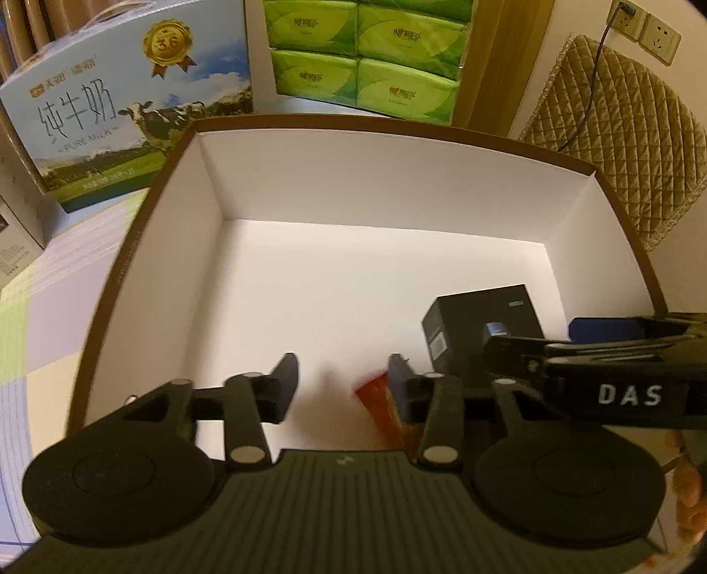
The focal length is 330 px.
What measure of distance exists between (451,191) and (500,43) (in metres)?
0.539

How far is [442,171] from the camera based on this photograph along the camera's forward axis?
0.790ft

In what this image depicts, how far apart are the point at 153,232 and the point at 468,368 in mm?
213

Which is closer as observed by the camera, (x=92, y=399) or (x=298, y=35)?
(x=92, y=399)

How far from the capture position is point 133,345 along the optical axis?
15.3cm

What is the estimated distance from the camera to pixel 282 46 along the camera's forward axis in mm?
359

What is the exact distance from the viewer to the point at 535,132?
24.54 inches

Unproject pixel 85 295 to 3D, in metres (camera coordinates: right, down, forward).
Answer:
(-0.255, 0.014, 0.250)

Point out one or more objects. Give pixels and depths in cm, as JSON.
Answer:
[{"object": "red packet", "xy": [379, 410], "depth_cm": 20.7}]

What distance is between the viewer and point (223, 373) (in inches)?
8.95

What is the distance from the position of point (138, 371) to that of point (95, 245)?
21.5 cm

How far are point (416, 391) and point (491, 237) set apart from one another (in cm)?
25.4

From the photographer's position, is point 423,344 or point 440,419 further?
point 423,344

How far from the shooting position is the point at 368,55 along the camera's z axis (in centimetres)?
34.0

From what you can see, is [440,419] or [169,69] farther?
[169,69]

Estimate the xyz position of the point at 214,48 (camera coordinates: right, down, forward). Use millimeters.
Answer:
(-116, -205, 221)

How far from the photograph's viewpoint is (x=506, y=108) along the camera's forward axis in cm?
69.2

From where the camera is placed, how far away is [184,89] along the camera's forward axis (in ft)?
0.801
